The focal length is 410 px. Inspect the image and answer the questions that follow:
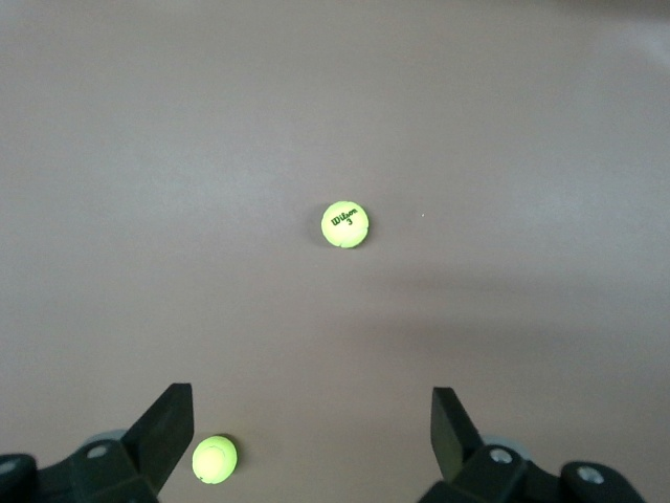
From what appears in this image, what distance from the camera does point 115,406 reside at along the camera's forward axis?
0.668m

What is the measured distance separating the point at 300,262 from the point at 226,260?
0.119 metres

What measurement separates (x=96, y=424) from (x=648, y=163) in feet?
3.223

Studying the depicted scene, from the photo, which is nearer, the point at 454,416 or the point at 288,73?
the point at 454,416

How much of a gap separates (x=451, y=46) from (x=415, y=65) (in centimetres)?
6.3

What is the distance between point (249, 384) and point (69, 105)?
0.528m

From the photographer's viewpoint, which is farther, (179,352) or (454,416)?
(179,352)

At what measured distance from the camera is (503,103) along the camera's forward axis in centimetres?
62.2

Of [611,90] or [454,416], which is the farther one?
[611,90]

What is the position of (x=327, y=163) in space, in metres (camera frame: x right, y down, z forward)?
(-0.017, -0.144, 0.634)

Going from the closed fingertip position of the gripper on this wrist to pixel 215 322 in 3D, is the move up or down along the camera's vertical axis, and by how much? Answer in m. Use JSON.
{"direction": "down", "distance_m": 0.045}

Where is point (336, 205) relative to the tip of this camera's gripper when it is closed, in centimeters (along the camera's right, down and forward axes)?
(0.8, -13.5, 42.9)

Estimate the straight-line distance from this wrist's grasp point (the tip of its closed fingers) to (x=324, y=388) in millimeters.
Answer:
517

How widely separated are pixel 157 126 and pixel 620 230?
746mm

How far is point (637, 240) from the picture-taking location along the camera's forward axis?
2.075 feet

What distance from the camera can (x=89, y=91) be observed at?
0.633 m

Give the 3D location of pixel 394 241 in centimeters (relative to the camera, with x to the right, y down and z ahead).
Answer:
(8.8, -2.3, 64.0)

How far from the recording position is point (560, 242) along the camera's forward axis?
2.084 feet

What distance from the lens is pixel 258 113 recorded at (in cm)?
63.1

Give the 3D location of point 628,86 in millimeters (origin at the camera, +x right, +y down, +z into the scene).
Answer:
(445, -260, 617)

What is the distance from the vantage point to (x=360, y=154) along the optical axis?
2.074 ft

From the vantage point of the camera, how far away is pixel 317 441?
665 millimetres

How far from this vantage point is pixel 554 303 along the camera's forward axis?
64.2 cm

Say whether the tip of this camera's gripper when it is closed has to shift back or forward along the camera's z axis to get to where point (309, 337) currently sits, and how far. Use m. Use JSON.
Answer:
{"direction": "forward", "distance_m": 0.489}

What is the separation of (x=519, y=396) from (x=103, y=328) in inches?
27.08
